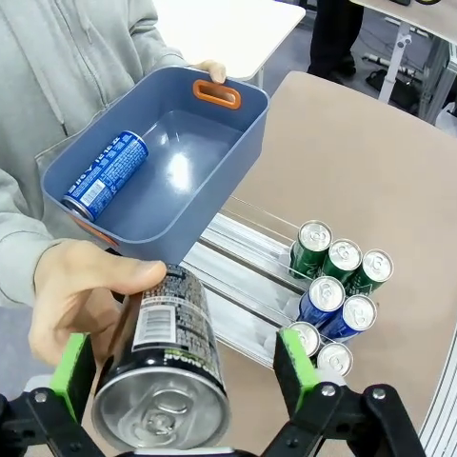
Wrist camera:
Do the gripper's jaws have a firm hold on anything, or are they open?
Open, holding nothing

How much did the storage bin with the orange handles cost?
I can't tell the bin's price from the photo.

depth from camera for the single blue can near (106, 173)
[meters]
0.439

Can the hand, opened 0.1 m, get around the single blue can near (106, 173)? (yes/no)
yes

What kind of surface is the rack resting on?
The rack is resting on a light brown tabletop.

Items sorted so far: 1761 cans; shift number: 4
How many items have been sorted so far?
So far, 1761 cans have been sorted.

